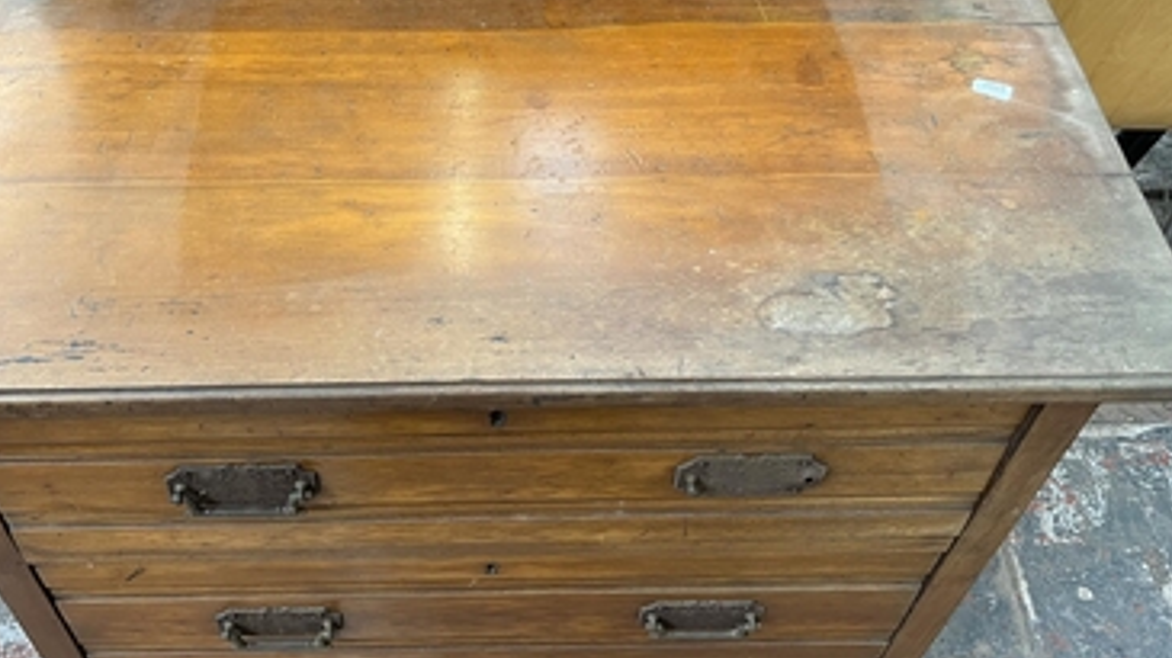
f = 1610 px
the drawer pull plate at [245, 489] distance from lens: 44.9 inches
range to the point at [133, 524]: 46.3 inches
camera depth of the drawer front at [467, 431]: 43.7 inches
the point at [130, 479] camera distance: 44.6 inches
the point at [46, 14] depth value: 48.0 inches
camera depth of the point at [913, 40]: 47.7 inches
